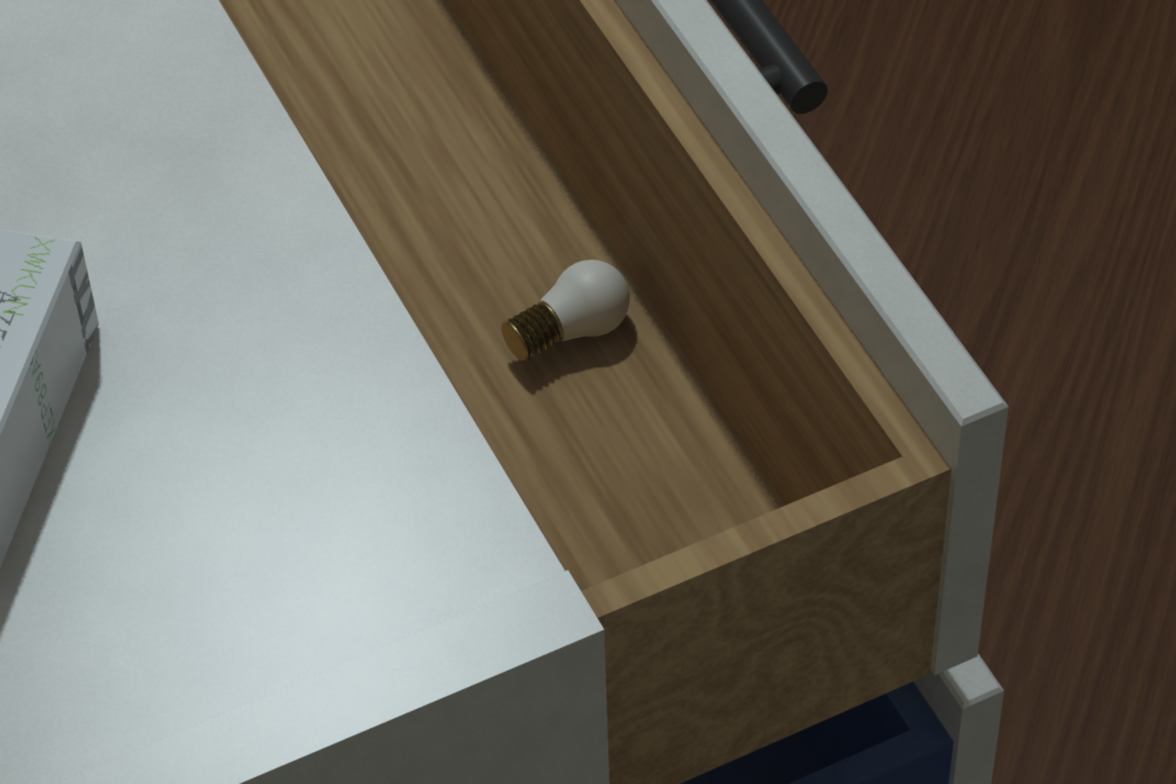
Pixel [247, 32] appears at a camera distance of 932 mm.
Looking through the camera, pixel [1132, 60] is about 1607 mm away.
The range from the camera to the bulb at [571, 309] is 844 mm.
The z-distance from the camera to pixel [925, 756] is 824 mm.
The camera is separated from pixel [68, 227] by 731 mm.
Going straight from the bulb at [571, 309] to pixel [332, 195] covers 123 mm.
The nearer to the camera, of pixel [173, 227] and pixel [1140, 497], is pixel [173, 227].
